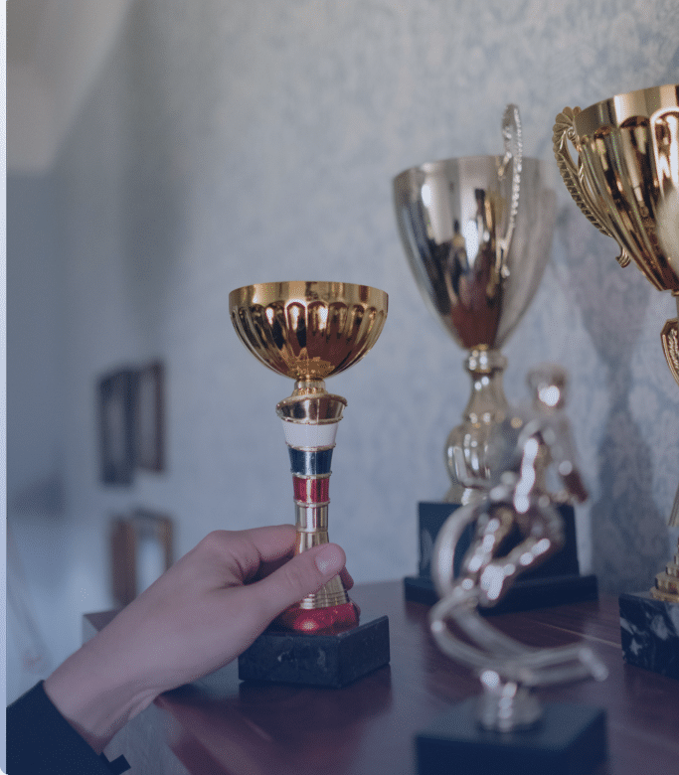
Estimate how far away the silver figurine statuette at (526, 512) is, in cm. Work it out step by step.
Edge pixels: (558, 367), (496, 730)
Physical size ~ 18.5 cm
Size in pixels = sqrt((558 - 496)**2 + (730 - 367)**2) = 368 px
Focal length ~ 740 px
Depth = focal length * physical size / size in pixels = 740 * 18.5 / 368 = 37.2 cm
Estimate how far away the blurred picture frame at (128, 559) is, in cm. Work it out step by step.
Edge pixels: (119, 515), (122, 607)
Physical size ~ 29.5 cm
Size in pixels = sqrt((122 - 119)**2 + (607 - 515)**2) = 92 px
Depth = focal length * physical size / size in pixels = 740 * 29.5 / 92 = 237.3 cm
